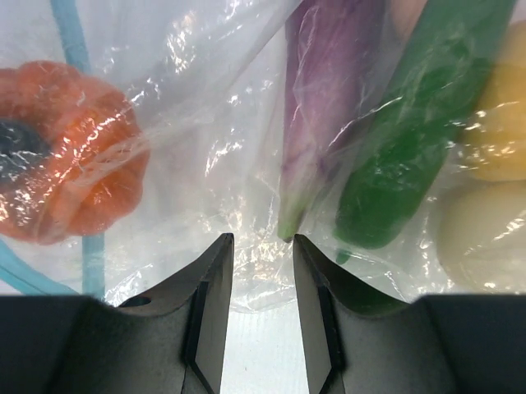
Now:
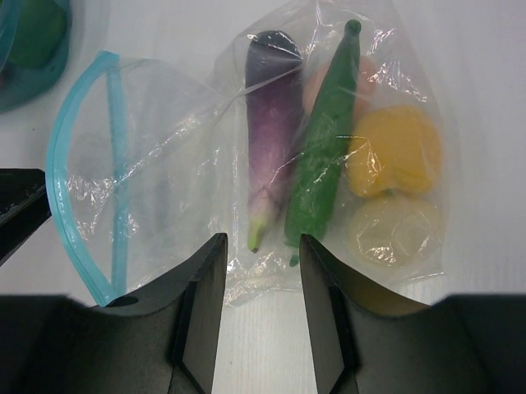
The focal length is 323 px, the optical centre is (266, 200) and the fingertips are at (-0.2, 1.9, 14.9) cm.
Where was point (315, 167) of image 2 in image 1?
[407, 127]
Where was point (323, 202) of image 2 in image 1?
[410, 182]
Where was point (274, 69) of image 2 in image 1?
out of view
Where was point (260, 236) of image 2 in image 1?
[295, 221]
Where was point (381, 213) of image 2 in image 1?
[520, 211]
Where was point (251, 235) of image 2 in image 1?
[283, 219]
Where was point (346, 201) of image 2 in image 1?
[454, 184]
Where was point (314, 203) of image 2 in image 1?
[394, 181]
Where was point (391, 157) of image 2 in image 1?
out of view
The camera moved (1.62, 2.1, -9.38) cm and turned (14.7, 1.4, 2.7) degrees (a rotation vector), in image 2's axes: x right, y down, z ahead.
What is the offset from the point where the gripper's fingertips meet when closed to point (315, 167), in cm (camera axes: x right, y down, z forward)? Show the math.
Same point in image 1: (407, 127)
Lens distortion: small
Corrected for the turn = (407, 127) rotated by (-14.7, -1.4, -2.7) degrees = (393, 205)
Disparity in x = 393 − 315 = 78 px
Pixels from centre = 393 − 266 = 127 px
Depth = (focal length × move right − pixels from centre × move ahead) ÷ disparity = (323 × 1.62 − 127 × (-9.38)) ÷ 78 = (523.26 − (-1191.26)) ÷ 78 = 1714.52 ÷ 78 = 22.0 cm
Right of the camera = (x − centre x) × depth ÷ focal length = (315 − 266) × 22.0 ÷ 323 = 3.3 cm
Down from the camera = (y − centre y) × depth ÷ focal length = (167 − 200) × 22.0 ÷ 323 = -2.2 cm
From the fingertips = (right, down, depth) − fingertips = (3.3, -2.2, 22.0) − (-0.2, 1.9, 14.9) = (3.5, -4.1, 7.1) cm
Between the fingers? no
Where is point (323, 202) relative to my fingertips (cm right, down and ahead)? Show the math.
Same point in image 1: (410, 182)
Lens distortion: small
Corrected for the turn = (410, 182) rotated by (-14.7, -1.4, -2.7) degrees = (404, 259)
Disparity in x = 404 − 323 = 81 px
Pixels from centre = 404 − 266 = 138 px
Depth = (focal length × move right − pixels from centre × move ahead) ÷ disparity = (323 × 1.62 − 138 × (-9.38)) ÷ 81 = (523.26 − (-1294.44)) ÷ 81 = 1817.7 ÷ 81 = 22.4 cm
Right of the camera = (x − centre x) × depth ÷ focal length = (323 − 266) × 22.4 ÷ 323 = 4.0 cm
Down from the camera = (y − centre y) × depth ÷ focal length = (202 − 200) × 22.4 ÷ 323 = 0.1 cm
From the fingertips = (right, down, depth) − fingertips = (4.0, 0.1, 22.4) − (-0.2, 1.9, 14.9) = (4.2, -1.8, 7.5) cm
Between the fingers? no
